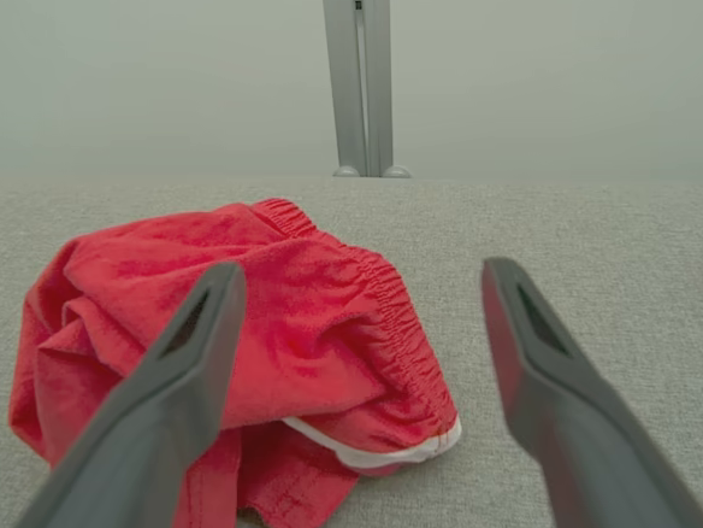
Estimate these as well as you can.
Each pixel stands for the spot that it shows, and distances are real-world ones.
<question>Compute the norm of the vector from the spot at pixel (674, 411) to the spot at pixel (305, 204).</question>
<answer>approx 0.269 m</answer>
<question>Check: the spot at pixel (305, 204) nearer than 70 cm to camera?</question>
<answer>yep</answer>
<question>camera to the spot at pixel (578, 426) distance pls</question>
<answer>The spot at pixel (578, 426) sits about 0.076 m away.</answer>
